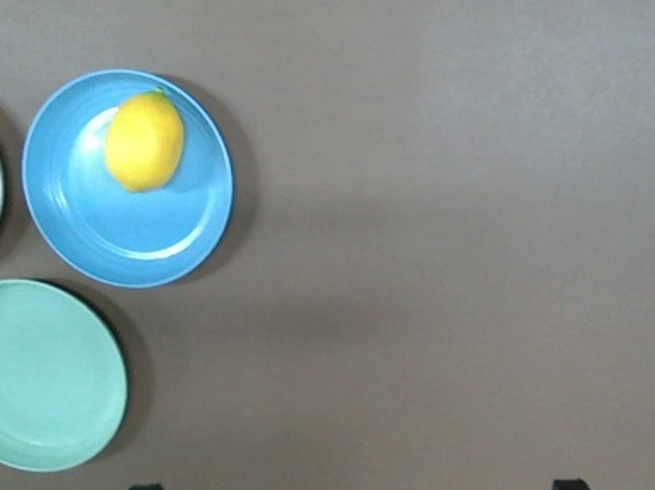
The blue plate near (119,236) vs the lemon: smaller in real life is the lemon.
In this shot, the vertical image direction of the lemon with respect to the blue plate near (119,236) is up.
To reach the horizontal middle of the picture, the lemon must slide right.
